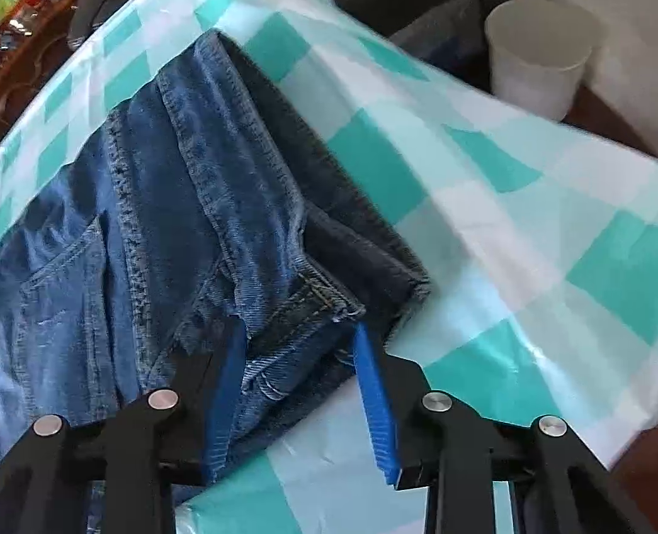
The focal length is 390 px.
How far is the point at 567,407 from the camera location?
0.115 m

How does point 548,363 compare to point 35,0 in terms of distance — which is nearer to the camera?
point 548,363

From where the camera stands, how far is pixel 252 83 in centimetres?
17.1

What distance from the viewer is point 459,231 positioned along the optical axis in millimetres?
143

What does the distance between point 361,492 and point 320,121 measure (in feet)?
0.555

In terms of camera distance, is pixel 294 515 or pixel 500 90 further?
pixel 500 90

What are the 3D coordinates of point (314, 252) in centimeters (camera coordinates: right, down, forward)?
(-0.5, -0.5, 14.2)

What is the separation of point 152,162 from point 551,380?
0.204 metres

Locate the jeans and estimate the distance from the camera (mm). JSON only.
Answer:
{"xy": [147, 218], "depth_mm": 173}

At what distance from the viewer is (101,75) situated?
307 millimetres

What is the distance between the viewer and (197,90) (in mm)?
176

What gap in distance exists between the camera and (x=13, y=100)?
2.505 feet

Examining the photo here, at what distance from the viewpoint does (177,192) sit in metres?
0.173

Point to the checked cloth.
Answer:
(518,205)

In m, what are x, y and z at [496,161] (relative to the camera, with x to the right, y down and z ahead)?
(0.101, -0.061, 0.212)

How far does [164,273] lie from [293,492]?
111 mm

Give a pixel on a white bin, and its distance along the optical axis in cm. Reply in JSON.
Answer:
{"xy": [540, 58], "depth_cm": 63.4}

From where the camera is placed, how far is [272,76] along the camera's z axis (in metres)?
0.205

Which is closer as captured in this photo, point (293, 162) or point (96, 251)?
point (293, 162)

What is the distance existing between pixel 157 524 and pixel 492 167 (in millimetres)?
223
